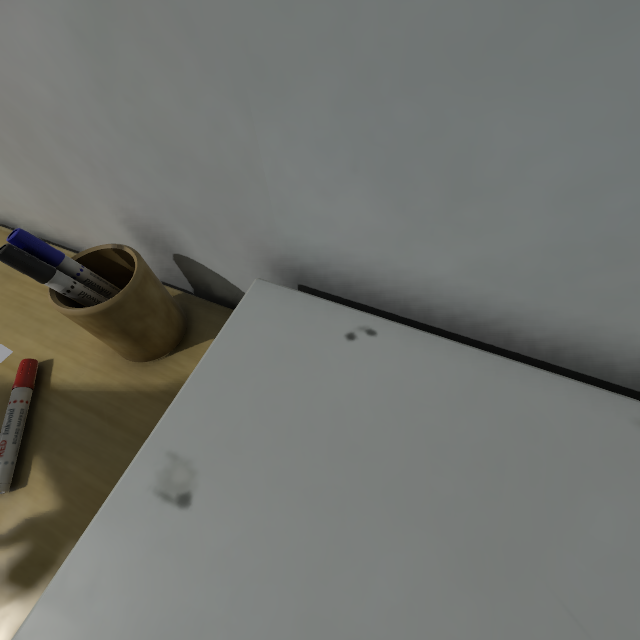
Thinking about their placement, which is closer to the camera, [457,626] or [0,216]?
[457,626]

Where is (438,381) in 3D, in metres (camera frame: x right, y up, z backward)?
(0.081, -0.042, -0.210)

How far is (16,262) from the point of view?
0.249m

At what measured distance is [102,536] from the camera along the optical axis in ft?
0.564

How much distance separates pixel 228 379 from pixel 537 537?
20.2 cm

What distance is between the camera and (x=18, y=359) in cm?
36.6

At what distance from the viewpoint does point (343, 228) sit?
21.6 centimetres

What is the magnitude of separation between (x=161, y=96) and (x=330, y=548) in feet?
0.920

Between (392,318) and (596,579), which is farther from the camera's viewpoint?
(392,318)

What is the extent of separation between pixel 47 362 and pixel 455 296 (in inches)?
17.64

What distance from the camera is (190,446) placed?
7.68 inches

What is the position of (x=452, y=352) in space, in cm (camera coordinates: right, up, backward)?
(9.5, -2.3, -22.0)

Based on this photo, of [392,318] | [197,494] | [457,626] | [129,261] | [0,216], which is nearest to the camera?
[457,626]

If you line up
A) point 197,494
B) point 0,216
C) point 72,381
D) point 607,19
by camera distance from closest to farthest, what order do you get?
point 607,19, point 197,494, point 72,381, point 0,216

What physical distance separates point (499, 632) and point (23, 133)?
49.5 centimetres

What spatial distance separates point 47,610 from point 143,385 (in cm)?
20.8

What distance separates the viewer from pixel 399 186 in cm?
17.3

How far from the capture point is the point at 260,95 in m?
0.163

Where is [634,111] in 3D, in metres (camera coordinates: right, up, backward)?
(0.115, 0.076, -0.112)

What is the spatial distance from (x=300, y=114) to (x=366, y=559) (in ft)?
0.779

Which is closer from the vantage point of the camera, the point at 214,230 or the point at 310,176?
the point at 310,176

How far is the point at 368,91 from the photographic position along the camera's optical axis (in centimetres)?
14.1

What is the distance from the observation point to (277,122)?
0.172 m
